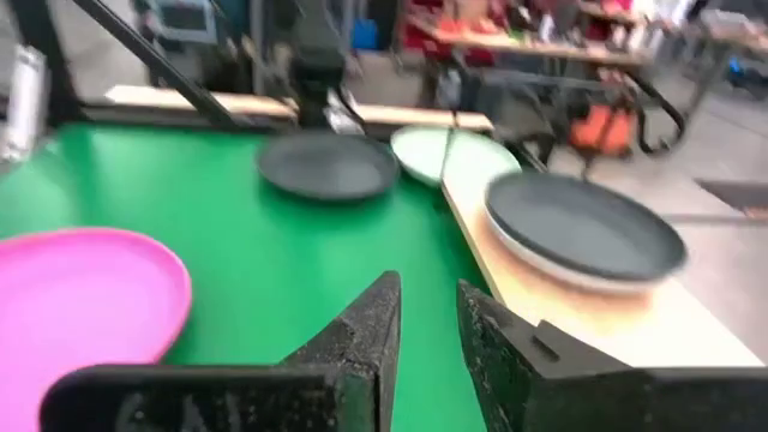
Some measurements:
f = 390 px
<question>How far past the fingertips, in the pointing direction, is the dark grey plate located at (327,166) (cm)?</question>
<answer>42.3</answer>
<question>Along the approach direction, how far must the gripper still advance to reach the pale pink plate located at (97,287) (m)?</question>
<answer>0.174</answer>
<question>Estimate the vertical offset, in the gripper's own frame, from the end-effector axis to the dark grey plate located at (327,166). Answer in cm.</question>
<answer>down 6.5</answer>
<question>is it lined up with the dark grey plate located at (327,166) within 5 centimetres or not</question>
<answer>No</answer>
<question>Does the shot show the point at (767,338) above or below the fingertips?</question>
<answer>Below</answer>
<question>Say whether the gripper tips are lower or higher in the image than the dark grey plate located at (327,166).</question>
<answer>Lower</answer>
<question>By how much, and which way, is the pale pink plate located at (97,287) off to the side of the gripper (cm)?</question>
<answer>left 24.4</answer>
